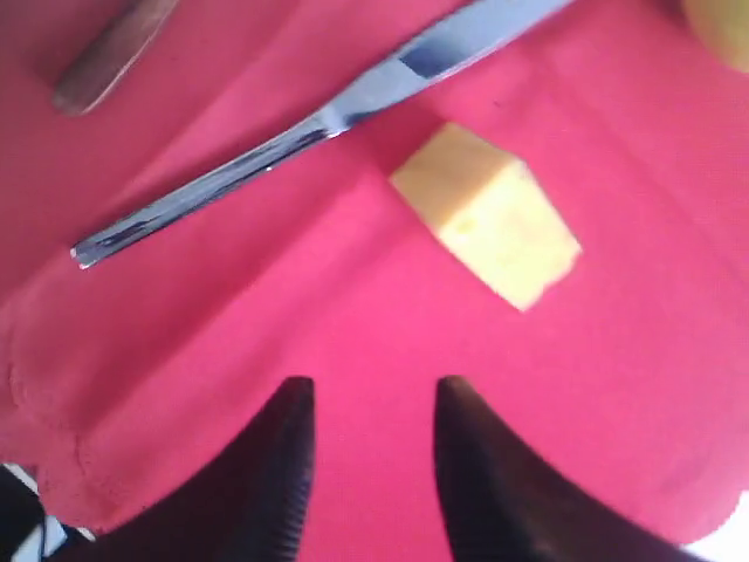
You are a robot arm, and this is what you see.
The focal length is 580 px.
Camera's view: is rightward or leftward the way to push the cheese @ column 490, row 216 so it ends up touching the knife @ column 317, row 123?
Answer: leftward
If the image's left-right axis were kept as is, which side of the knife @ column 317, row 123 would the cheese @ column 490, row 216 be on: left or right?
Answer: right
